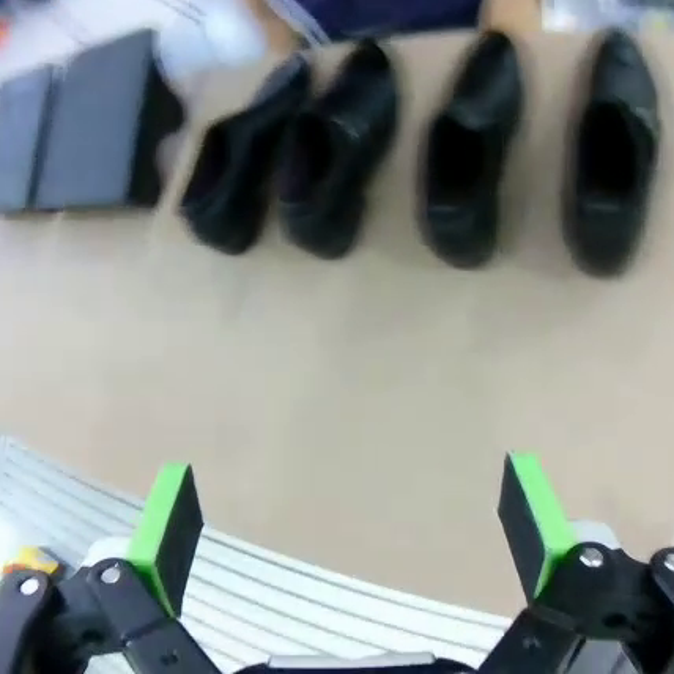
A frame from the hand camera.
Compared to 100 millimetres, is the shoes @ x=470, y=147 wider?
no

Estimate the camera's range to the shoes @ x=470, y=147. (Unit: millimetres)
489

